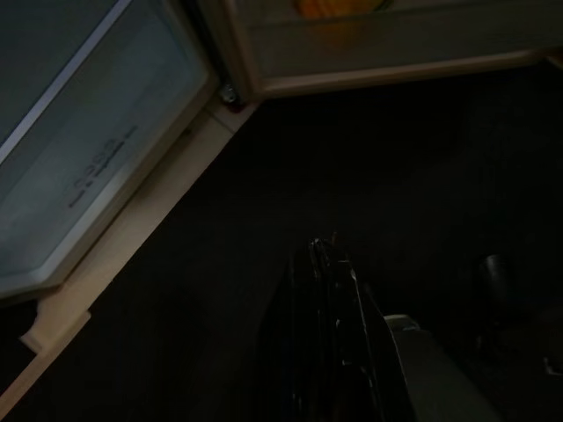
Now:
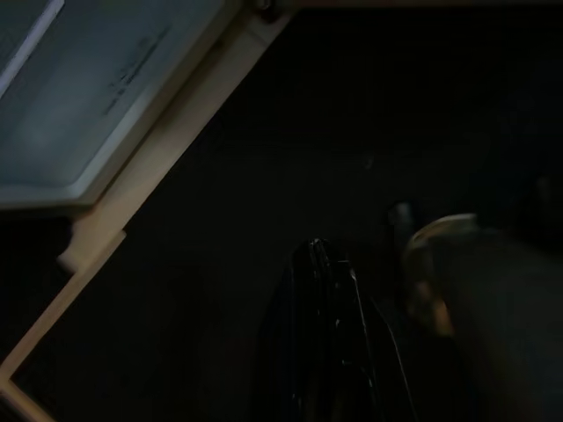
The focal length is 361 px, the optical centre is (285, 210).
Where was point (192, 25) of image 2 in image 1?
[159, 121]
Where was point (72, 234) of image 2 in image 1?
[37, 314]
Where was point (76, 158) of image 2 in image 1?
[42, 246]
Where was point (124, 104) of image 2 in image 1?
[91, 194]
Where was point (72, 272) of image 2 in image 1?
[34, 354]
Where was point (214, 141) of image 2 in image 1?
[181, 222]
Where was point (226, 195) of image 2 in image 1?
[192, 275]
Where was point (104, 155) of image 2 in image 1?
[70, 240]
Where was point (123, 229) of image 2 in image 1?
[89, 310]
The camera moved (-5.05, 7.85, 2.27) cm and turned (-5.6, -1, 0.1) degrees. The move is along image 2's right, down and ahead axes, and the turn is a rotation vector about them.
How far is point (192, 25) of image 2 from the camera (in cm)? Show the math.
Match in image 1: (159, 121)
Lens distortion: small
With the camera's turn undone = (159, 121) rotated by (5.6, 1, -0.1) degrees = (162, 83)
Disparity in y = 83 − 25 = 58 px
Pixels from centre = 83 − 210 = -127 px
Depth = (focal length × move down − pixels from centre × move ahead) / disparity = (361 × 7.85 − (-127) × 2.27) / 58 = (2833.85 − (-288.29)) / 58 = 3122.14 / 58 = 53.8 cm
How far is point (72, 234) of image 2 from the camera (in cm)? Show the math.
Match in image 1: (37, 314)
Lens distortion: small
With the camera's turn undone = (37, 314) rotated by (5.6, 1, -0.1) degrees = (52, 276)
Disparity in y = 276 − 234 = 42 px
Pixels from centre = 276 − 210 = 66 px
Depth = (focal length × move down − pixels from centre × move ahead) / disparity = (361 × 7.85 − 66 × 2.27) / 42 = (2833.85 − 149.82) / 42 = 2684.03 / 42 = 63.9 cm
